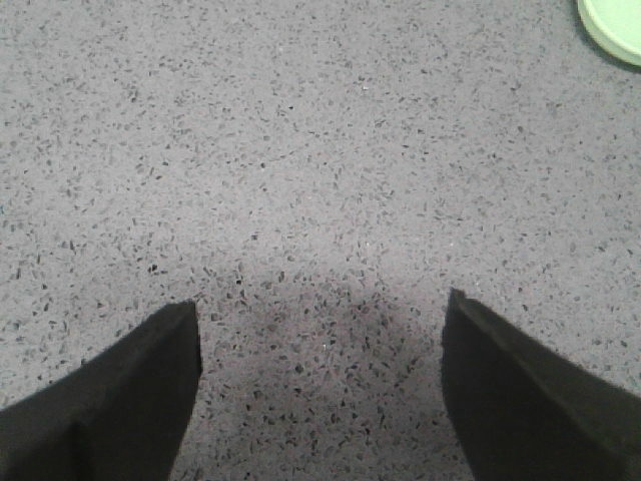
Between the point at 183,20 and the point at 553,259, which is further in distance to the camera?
the point at 183,20

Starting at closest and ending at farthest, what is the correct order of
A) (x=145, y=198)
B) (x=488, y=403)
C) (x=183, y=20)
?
(x=488, y=403), (x=145, y=198), (x=183, y=20)

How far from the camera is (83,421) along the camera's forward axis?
0.221 feet

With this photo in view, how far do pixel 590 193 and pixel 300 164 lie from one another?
13.2 centimetres

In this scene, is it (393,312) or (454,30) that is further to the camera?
(454,30)

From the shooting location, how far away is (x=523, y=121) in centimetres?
23.5

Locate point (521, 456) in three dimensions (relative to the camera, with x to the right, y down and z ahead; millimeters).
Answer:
(33, 39, 81)

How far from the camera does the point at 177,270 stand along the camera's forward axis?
0.630 feet

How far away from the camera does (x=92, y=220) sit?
19.6cm

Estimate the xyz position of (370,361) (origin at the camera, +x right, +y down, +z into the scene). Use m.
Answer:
(0.019, 0.054, 0.187)

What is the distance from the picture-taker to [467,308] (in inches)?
4.19

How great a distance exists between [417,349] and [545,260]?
7.0 centimetres

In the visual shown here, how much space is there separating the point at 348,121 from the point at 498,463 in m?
0.163

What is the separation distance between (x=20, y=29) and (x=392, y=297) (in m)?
0.205

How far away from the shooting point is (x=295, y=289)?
19.4cm

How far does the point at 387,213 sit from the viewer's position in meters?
0.210

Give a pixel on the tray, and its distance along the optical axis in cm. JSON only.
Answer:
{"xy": [613, 24], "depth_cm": 25.4}

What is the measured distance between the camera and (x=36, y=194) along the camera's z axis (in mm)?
198
